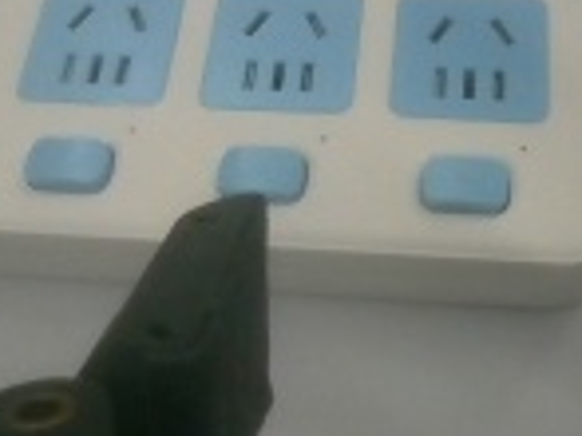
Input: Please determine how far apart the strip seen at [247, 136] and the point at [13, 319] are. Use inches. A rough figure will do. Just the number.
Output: 3
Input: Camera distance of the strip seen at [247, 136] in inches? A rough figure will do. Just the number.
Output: 7
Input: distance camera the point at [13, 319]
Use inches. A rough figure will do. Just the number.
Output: 8
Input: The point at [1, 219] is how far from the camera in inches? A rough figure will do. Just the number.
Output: 7
